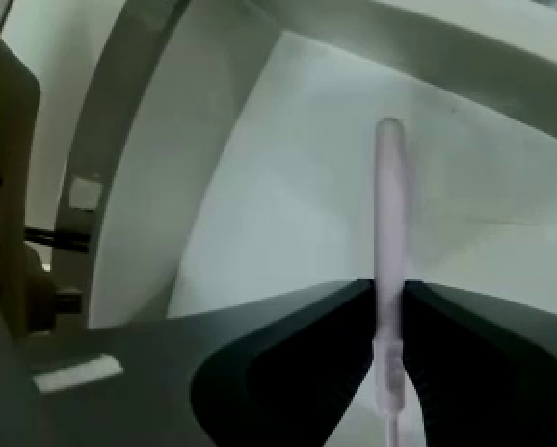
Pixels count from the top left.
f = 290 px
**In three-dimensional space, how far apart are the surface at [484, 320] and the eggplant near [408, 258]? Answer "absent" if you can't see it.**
absent

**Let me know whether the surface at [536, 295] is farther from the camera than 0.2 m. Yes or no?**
no

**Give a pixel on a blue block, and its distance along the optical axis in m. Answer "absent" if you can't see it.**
absent

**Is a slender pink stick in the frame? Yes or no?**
yes

